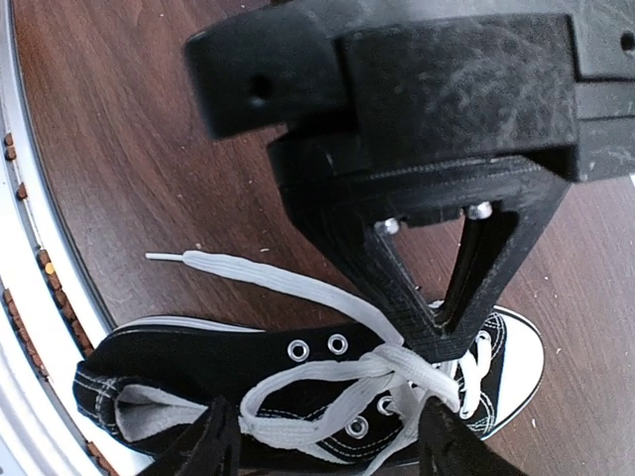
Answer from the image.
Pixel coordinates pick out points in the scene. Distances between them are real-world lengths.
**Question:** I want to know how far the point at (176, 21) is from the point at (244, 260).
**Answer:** 17.5 cm.

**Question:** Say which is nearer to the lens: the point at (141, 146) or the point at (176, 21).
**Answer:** The point at (141, 146).

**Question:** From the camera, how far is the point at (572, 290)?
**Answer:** 26.2 cm.

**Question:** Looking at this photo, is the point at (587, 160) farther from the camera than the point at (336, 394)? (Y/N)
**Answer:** N.

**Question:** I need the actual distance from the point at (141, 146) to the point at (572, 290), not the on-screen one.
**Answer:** 37.0 cm.

